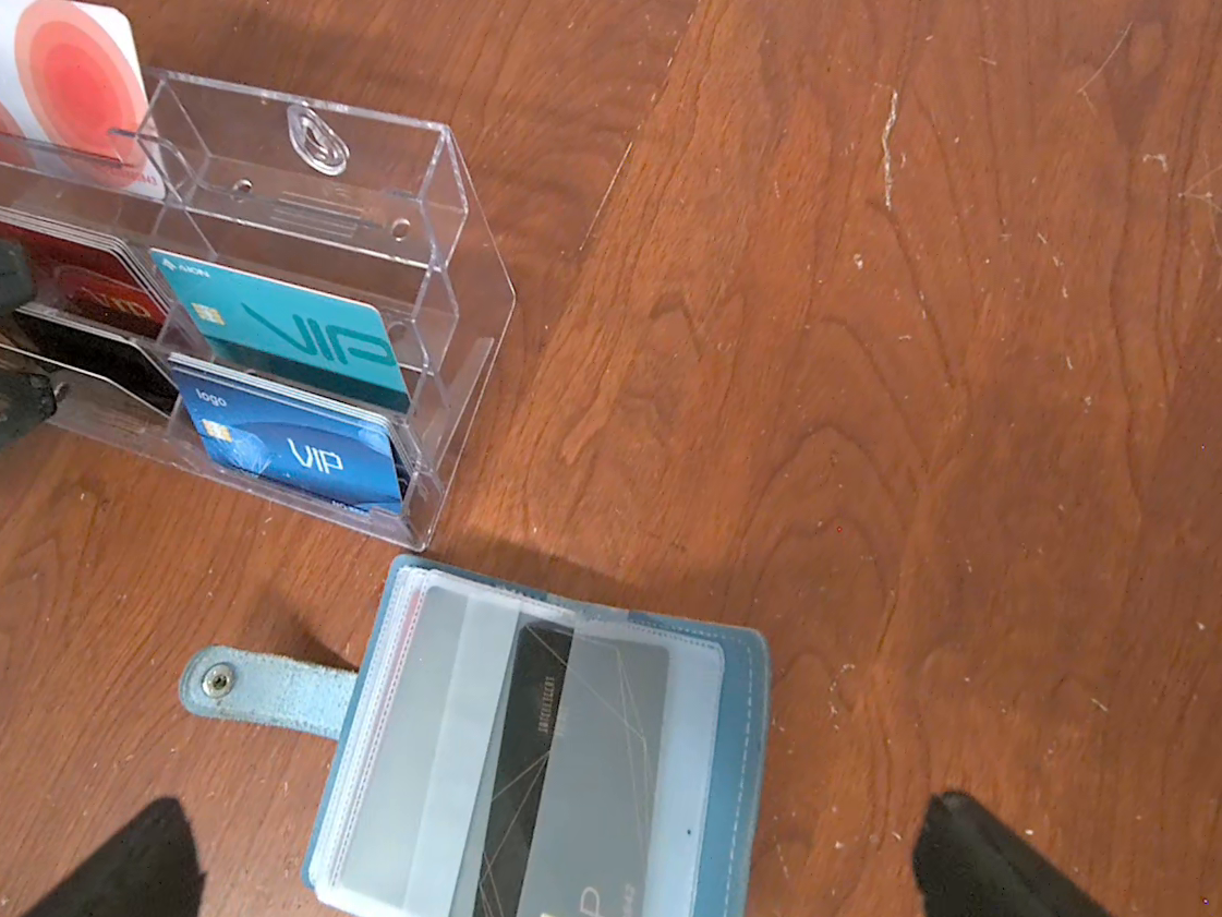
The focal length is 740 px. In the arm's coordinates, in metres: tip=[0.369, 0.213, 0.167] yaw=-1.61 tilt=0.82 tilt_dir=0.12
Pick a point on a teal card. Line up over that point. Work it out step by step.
Teal card: pixel (289, 328)
Going straight down, the gripper lands at: (619, 762)
Offset right in the picture ≈ -0.105 m
Offset up in the picture ≈ 0.125 m
Picture right, in the arm's axes = (cos(yaw), sin(yaw)) = (cos(-1.61), sin(-1.61)) = (-0.039, -0.999)
Picture up, in the arm's axes = (-sin(yaw), cos(yaw)) = (0.999, -0.039)
Move = offset right × picture right + offset up × picture up = -0.105 × (-0.039, -0.999) + 0.125 × (0.999, -0.039) = (0.129, 0.100) m
Target = tip + move = (0.369, 0.213) + (0.129, 0.100) = (0.498, 0.313) m
Distance to move = √(0.129² + 0.100²) = 0.163 m
Already lined up (within 0.02 m)? 0.163 ≥ 0.02, so no
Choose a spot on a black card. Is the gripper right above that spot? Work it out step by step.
Black card: pixel (561, 800)
Going straight down, the gripper lands at: (619, 762)
Offset right in the picture ≈ -0.018 m
Offset up in the picture ≈ -0.010 m
Picture right, in the arm's axes = (cos(yaw), sin(yaw)) = (cos(-1.61), sin(-1.61)) = (-0.039, -0.999)
Picture up, in the arm's axes = (-sin(yaw), cos(yaw)) = (0.999, -0.039)
Move = offset right × picture right + offset up × picture up = -0.018 × (-0.039, -0.999) + (-0.010) × (0.999, -0.039) = (-0.009, 0.018) m
Target = tip + move = (0.369, 0.213) + (-0.009, 0.018) = (0.360, 0.231) m
Distance to move = √((-0.009)² + 0.018²) = 0.02012 m
Lined up (within 0.02 m)? 0.02012 ≥ 0.02, so no
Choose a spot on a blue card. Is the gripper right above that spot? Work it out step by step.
Blue card: pixel (300, 448)
Going straight down, the gripper lands at: (619, 762)
Offset right in the picture ≈ -0.111 m
Offset up in the picture ≈ 0.094 m
Picture right, in the arm's axes = (cos(yaw), sin(yaw)) = (cos(-1.61), sin(-1.61)) = (-0.039, -0.999)
Picture up, in the arm's axes = (-sin(yaw), cos(yaw)) = (0.999, -0.039)
Move = offset right × picture right + offset up × picture up = -0.111 × (-0.039, -0.999) + 0.094 × (0.999, -0.039) = (0.098, 0.107) m
Target = tip + move = (0.369, 0.213) + (0.098, 0.107) = (0.467, 0.320) m
Distance to move = √(0.098² + 0.107²) = 0.145 m
Lined up (within 0.02 m)? 0.145 ≥ 0.02, so no
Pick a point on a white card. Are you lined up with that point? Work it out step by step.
White card: pixel (38, 75)
Going straight down, the gripper lands at: (619, 762)
Offset right in the picture ≈ -0.186 m
Offset up in the picture ≈ 0.203 m
Picture right, in the arm's axes = (cos(yaw), sin(yaw)) = (cos(-1.61), sin(-1.61)) = (-0.039, -0.999)
Picture up, in the arm's axes = (-sin(yaw), cos(yaw)) = (0.999, -0.039)
Move = offset right × picture right + offset up × picture up = -0.186 × (-0.039, -0.999) + 0.203 × (0.999, -0.039) = (0.210, 0.178) m
Target = tip + move = (0.369, 0.213) + (0.210, 0.178) = (0.579, 0.391) m
Distance to move = √(0.210² + 0.178²) = 0.275 m
Lined up (within 0.02 m)? 0.275 ≥ 0.02, so no
